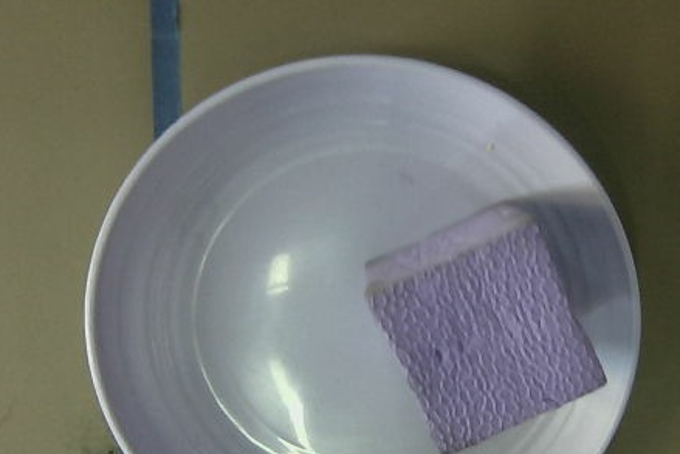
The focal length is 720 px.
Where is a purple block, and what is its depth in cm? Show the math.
Pixel: (471, 306)
Edge pixels: (402, 362), (563, 290)
Apparent span = sqrt((563 - 402)^2 + (362 - 290)^2) = 176 px
True span ≈ 5.4 cm
Distance = focal length * true span / apparent span = 720 * 5.4 / 176 = 22.1 cm
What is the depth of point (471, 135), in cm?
25.9
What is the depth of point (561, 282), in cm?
22.0
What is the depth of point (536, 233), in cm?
21.6
